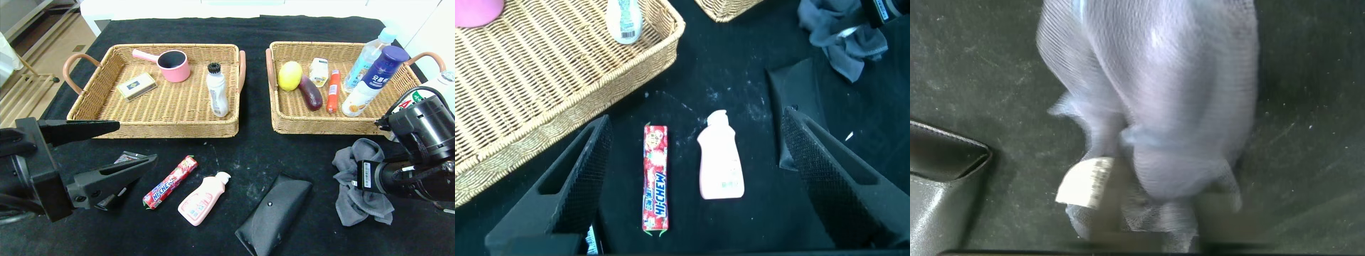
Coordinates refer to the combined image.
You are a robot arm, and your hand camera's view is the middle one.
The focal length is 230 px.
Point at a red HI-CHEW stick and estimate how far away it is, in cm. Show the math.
Pixel: (656, 177)
Edge pixels: (655, 126), (655, 230)
Size in pixels = 230 - 126 = 104 px
True size ~ 12.5 cm
Depth = focal length * true size / size in pixels = 230 * 12.5 / 104 = 27.6 cm
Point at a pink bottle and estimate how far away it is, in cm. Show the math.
Pixel: (720, 167)
Edge pixels: (717, 110), (722, 198)
Size in pixels = sqrt((722 - 717)**2 + (198 - 110)**2) = 88 px
True size ~ 11.5 cm
Depth = focal length * true size / size in pixels = 230 * 11.5 / 88 = 30.1 cm
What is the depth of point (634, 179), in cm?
29.0
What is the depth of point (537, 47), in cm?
31.9
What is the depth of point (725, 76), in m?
0.36
